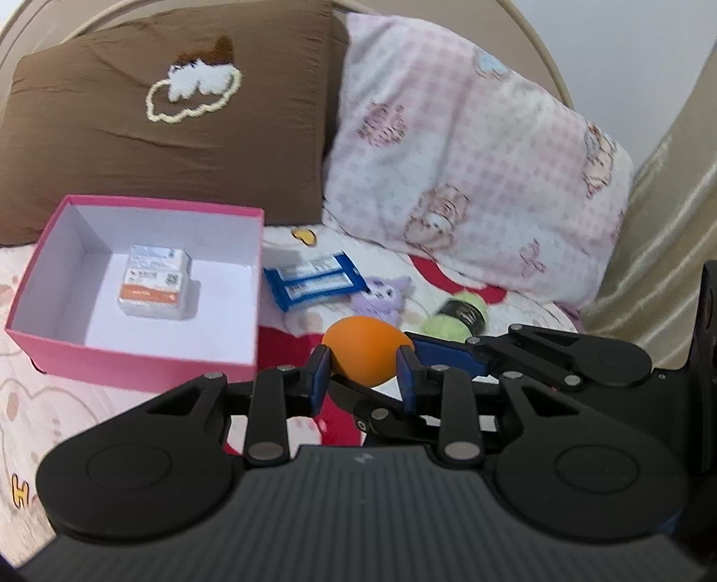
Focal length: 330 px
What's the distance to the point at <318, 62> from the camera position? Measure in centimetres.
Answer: About 40.9 centimetres.
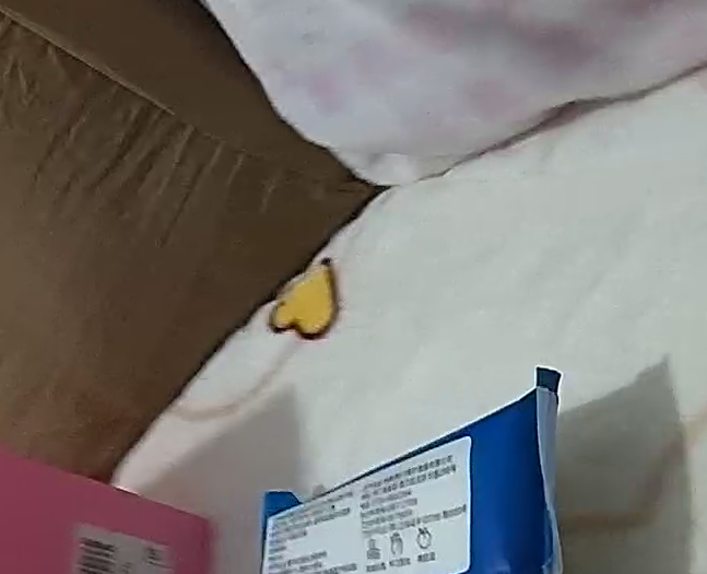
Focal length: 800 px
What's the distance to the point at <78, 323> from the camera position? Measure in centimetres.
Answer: About 33.3 centimetres.
